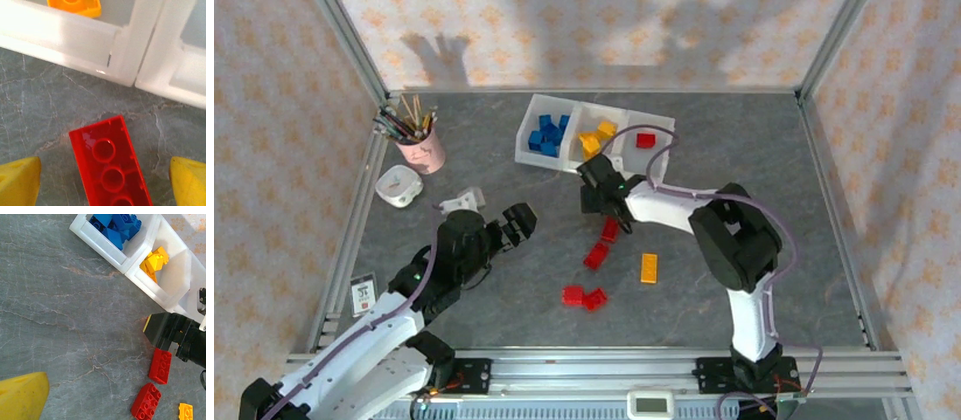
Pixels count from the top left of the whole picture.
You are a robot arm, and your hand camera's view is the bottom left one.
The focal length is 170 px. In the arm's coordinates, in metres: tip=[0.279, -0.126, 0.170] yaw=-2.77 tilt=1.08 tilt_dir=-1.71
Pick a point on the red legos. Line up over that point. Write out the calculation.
Red legos: at (146, 401)
Where the gripper would land: (43, 387)
Error right in the picture ~ 0.157 m
Error up in the picture ~ -0.019 m
Picture right, in the arm's axes = (cos(yaw), sin(yaw)) = (cos(-2.77), sin(-2.77)) = (-0.932, -0.363)
Picture up, in the arm's axes = (-sin(yaw), cos(yaw)) = (0.363, -0.932)
Move = error right * picture right + error up * picture up = 0.157 * (-0.932, -0.363) + (-0.019) * (0.363, -0.932) = (-0.153, -0.039) m
Goal = tip + move = (0.279, -0.126) + (-0.153, -0.039) = (0.126, -0.165) m
Length of the move = sqrt((-0.153)**2 + (-0.039)**2) = 0.158 m
Lined up to begin with (within 0.02 m)? 0.158 >= 0.02, so no
